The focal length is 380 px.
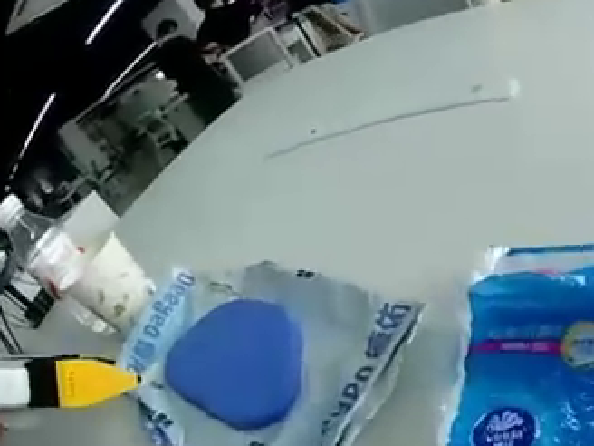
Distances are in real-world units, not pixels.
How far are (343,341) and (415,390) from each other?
4.2 cm

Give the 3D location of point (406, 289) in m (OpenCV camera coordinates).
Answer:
(0.055, 0.032, 0.185)

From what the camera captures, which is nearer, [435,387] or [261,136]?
[435,387]

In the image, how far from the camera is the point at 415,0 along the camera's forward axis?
1159 mm

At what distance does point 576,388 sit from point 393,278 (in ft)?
0.372

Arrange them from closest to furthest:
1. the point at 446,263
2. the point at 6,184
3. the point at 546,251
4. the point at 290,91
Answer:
the point at 546,251 → the point at 446,263 → the point at 290,91 → the point at 6,184

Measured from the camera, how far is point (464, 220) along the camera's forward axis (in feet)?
0.663

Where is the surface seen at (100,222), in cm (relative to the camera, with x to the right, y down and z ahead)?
(-109.5, -5.2, 194.6)

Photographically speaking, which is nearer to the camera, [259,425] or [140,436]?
[259,425]

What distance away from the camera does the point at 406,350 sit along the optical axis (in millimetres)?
156

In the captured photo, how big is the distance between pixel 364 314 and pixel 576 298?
0.095 meters

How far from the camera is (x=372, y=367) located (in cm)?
14.3

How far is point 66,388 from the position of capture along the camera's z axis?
0.160 meters

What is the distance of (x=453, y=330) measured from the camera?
15.1cm

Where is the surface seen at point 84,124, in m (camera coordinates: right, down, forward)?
(-2.983, -1.560, 4.736)

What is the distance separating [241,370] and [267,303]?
0.144 ft

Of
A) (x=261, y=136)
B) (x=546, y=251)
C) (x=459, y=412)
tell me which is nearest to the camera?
(x=459, y=412)

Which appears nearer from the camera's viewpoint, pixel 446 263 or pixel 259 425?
pixel 259 425

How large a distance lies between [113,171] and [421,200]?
528.2 centimetres

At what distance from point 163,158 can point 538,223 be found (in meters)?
4.962

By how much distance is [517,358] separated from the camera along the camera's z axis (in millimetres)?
111

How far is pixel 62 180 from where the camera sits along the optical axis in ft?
15.599

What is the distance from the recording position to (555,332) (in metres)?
0.104
